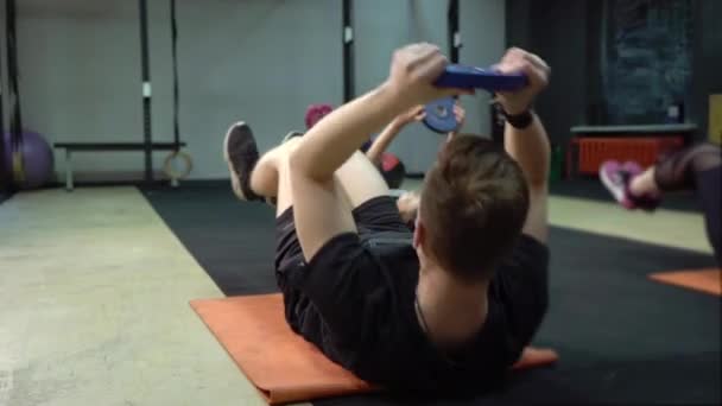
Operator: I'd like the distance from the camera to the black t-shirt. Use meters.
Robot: 2.48 m
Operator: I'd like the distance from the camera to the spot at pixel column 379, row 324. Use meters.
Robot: 2.49 m
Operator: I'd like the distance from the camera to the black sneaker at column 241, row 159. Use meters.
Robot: 4.03 m
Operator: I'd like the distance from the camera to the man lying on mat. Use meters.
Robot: 2.54 m
